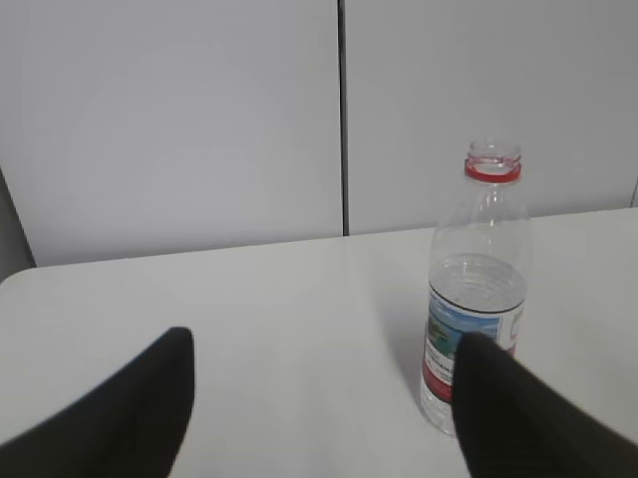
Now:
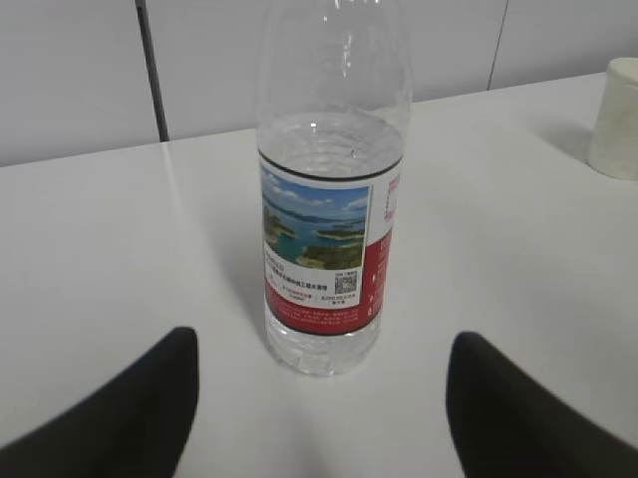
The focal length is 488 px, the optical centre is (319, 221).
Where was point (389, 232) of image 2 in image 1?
[513, 346]
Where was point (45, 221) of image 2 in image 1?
[270, 292]
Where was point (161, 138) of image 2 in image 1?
[344, 233]
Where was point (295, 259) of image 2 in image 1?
[447, 354]
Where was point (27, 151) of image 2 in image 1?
[255, 236]
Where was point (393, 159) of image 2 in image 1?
[518, 301]
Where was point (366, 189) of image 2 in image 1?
[498, 319]
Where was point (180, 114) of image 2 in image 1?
[360, 216]
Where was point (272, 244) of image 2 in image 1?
[432, 341]
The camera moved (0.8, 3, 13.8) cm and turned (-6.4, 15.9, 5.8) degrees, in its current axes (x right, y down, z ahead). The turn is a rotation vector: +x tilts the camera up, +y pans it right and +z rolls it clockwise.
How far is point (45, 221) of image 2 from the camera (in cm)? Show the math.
In image 1: (270, 292)
Lens distortion: small
Corrected for the turn = (270, 292) rotated by (6.4, -15.9, -5.8) degrees = (132, 252)
Disparity in x = 132 - 45 = 87 px
Pixels from centre = 132 - 319 = -187 px
Depth = (focal length * move right - pixels from centre * move ahead) / disparity = (488 * 0.8 - (-187) * 13.8) / 87 = (390.4 - (-2580.6)) / 87 = 2971 / 87 = 34.1 cm
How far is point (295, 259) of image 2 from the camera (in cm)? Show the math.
In image 1: (447, 354)
Lens distortion: small
Corrected for the turn = (447, 354) rotated by (6.4, -15.9, -5.8) degrees = (317, 287)
Disparity in y = 287 - 259 = 28 px
Pixels from centre = 287 - 221 = 66 px
Depth = (focal length * move down - pixels from centre * move ahead) / disparity = (488 * 3 - 66 * 13.8) / 28 = (1464 - 910.8) / 28 = 553.2 / 28 = 19.8 cm
